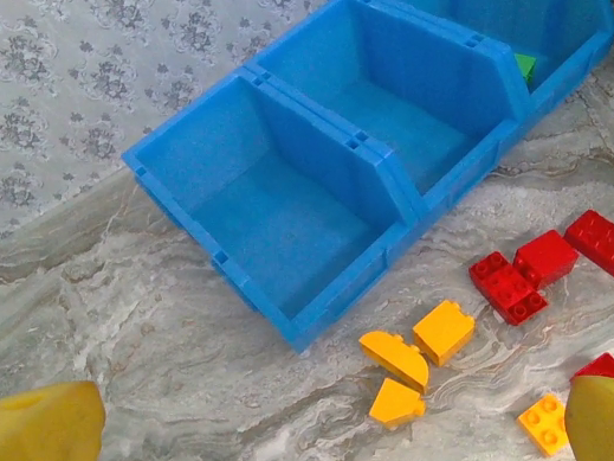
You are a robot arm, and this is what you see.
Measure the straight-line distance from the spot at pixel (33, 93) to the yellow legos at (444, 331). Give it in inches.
19.4 inches
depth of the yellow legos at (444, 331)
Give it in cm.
I'd say 36.9 centimetres.
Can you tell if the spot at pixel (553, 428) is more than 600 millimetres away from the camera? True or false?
False.
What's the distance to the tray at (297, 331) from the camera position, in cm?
36.8 centimetres from the camera.
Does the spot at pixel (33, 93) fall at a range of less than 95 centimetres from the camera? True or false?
True.
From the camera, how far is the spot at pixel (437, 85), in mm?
486 millimetres from the camera.
